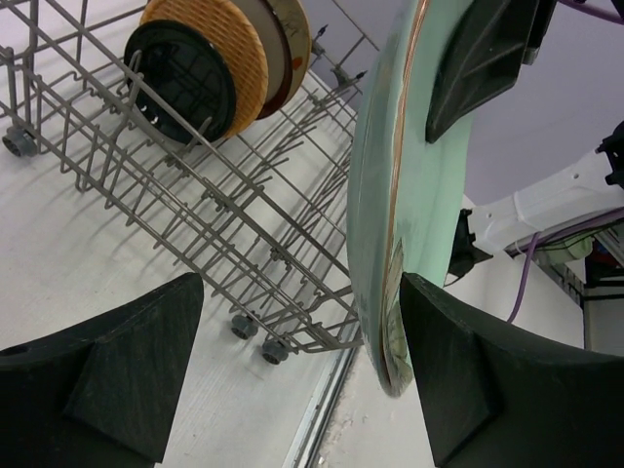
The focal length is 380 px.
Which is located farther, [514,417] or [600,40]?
[600,40]

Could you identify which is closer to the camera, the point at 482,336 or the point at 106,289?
the point at 482,336

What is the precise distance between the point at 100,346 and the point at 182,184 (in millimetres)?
458

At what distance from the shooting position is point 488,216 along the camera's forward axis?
0.55m

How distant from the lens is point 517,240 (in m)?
0.53

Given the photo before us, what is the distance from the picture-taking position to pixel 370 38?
719mm

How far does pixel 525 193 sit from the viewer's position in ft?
1.68

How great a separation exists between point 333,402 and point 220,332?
0.607ft

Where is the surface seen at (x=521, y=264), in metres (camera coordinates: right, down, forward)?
(0.505, 0.063, 0.925)

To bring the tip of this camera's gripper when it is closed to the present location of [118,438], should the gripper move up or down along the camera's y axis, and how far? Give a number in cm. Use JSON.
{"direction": "down", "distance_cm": 3.0}

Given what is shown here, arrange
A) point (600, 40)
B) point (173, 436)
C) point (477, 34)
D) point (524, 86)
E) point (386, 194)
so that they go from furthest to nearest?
point (524, 86)
point (600, 40)
point (173, 436)
point (477, 34)
point (386, 194)

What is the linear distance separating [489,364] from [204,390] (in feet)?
1.39

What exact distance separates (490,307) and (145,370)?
2.657 feet

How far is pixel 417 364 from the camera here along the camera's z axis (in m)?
0.13

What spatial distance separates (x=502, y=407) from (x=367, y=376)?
527mm

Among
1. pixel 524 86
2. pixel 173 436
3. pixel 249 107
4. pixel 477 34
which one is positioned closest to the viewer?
pixel 477 34

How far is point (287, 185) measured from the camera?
611 millimetres

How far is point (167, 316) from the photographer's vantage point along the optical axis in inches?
4.59

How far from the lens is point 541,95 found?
66.7cm

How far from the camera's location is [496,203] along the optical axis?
543 mm

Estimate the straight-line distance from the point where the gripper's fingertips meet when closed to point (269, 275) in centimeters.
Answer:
39.0

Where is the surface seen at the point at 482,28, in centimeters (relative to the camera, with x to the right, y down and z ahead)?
(7.8, -9.7, 17.4)

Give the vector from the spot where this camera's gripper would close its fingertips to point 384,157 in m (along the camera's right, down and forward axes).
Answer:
(0.029, -0.043, -0.023)

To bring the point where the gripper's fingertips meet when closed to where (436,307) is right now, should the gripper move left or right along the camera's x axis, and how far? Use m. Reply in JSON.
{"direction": "right", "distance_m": 0.040}

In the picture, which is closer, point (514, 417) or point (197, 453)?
point (514, 417)

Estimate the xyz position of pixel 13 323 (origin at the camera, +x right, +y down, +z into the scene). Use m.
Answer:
(-0.292, 0.081, 0.365)

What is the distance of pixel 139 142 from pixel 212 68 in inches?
5.89
